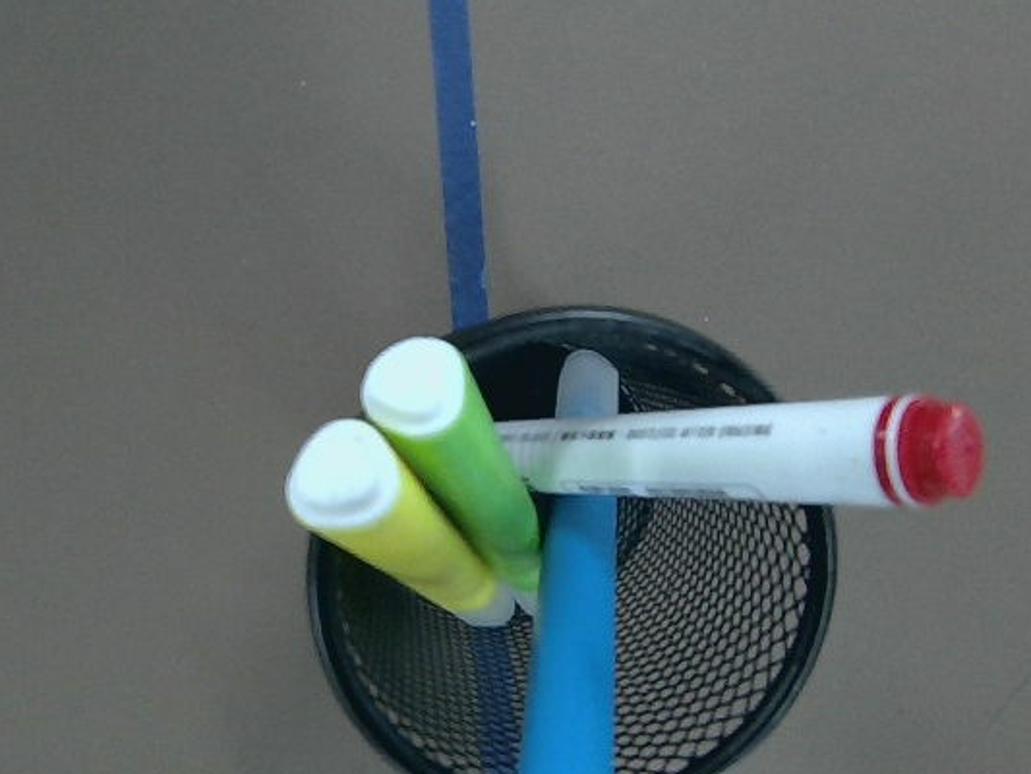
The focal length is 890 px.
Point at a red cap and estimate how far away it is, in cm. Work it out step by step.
Location: (939, 447)
Opposite edges: (940, 399), (940, 500)
Apparent size = 500 − 399 = 101 px
Real size ≈ 1.3 cm
Distance from the camera = focal length × real size / apparent size = 890 × 1.3 / 101 = 11.5 cm
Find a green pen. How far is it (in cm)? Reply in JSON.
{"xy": [420, 389], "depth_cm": 12.3}
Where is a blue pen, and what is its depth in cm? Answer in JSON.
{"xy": [565, 773], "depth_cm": 13.1}
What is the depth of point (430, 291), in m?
0.237
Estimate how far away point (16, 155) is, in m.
0.223
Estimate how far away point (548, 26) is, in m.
0.230
